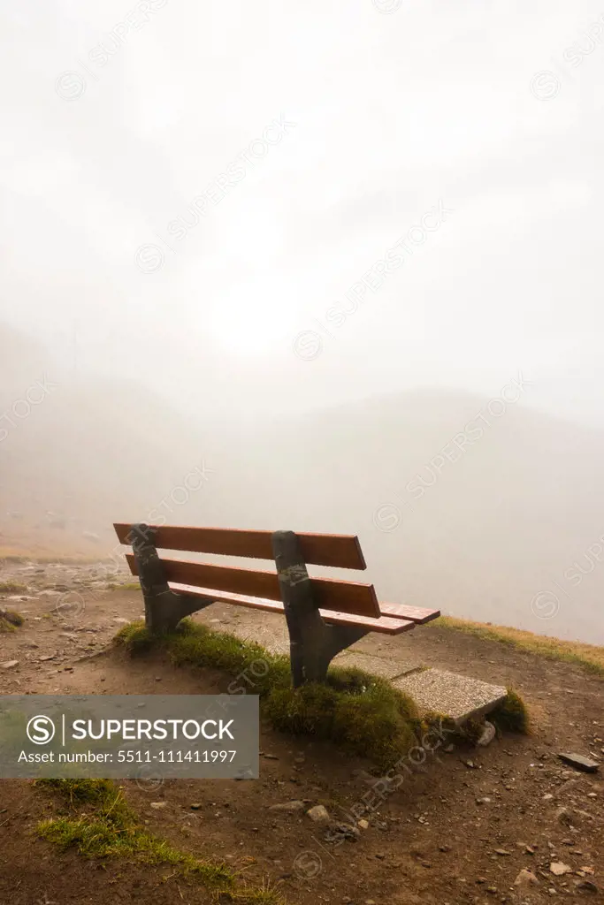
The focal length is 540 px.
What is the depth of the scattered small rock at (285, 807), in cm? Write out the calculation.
Endpoints: (268, 810), (306, 804)
Physical span: about 22.0 cm
Span in pixels = sqrt((306 - 268)^2 + (810 - 804)^2) = 38 px
Distance from the camera = focal length * physical span / span in pixels = 540 * 22.0 / 38 = 312.6 cm
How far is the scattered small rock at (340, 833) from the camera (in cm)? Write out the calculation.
Endpoints: (325, 834), (360, 834)
Physical span: about 18.9 cm
Span in pixels = 360 - 325 = 35 px
Distance from the camera = focal length * physical span / span in pixels = 540 * 18.9 / 35 = 291.6 cm
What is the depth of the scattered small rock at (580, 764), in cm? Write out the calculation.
Endpoints: (557, 754), (598, 770)
Physical span: about 33.1 cm
Span in pixels = sqrt((598 - 557)^2 + (770 - 754)^2) = 44 px
Distance from the camera = focal length * physical span / span in pixels = 540 * 33.1 / 44 = 406.2 cm
